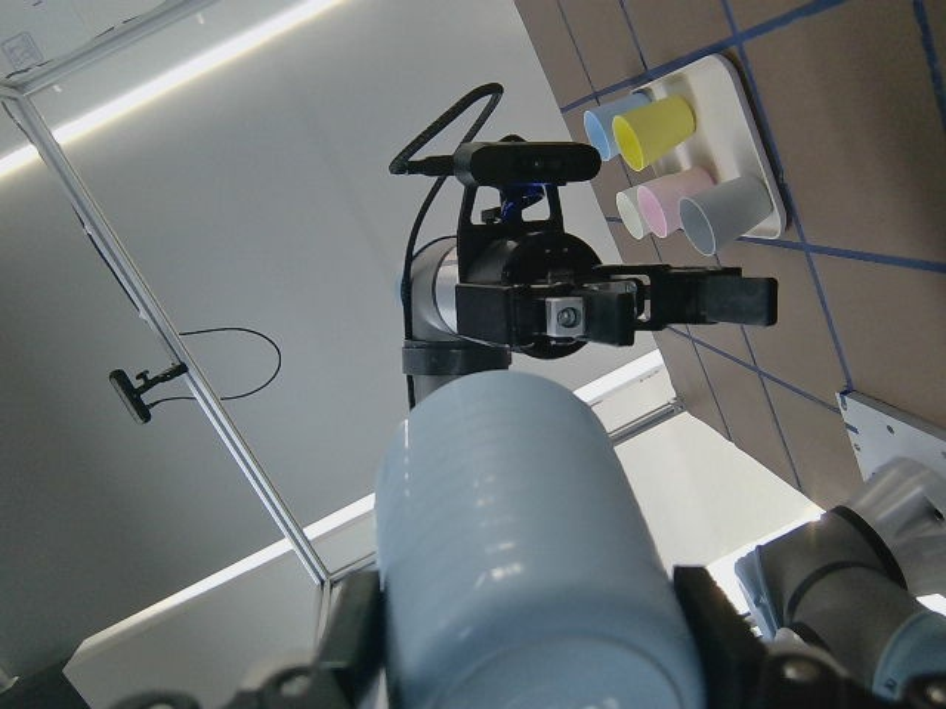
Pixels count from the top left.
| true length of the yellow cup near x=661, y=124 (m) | 0.097 |
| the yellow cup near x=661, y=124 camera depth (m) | 0.865 |
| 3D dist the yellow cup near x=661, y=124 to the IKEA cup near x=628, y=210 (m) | 0.165 |
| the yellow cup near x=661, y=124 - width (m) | 0.063 |
